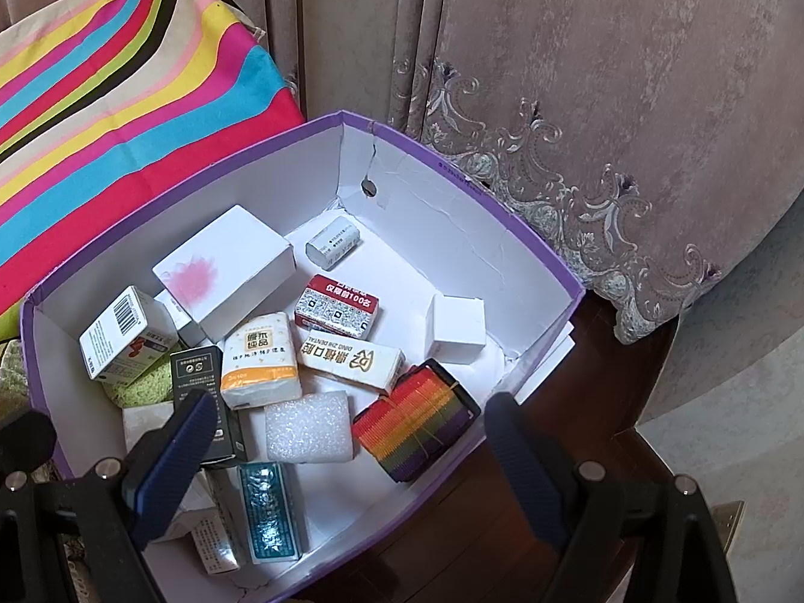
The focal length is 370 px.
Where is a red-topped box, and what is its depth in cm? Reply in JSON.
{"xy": [338, 303], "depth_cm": 29.2}
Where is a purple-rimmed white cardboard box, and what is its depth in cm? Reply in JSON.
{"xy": [526, 233], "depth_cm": 22.9}
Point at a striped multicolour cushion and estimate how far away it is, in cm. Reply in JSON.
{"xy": [65, 95], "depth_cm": 36.5}
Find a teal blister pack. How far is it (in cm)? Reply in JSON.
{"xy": [271, 510], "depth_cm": 20.8}
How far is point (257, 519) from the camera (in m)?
0.204
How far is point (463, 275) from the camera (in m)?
0.302
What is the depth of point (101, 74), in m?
0.372
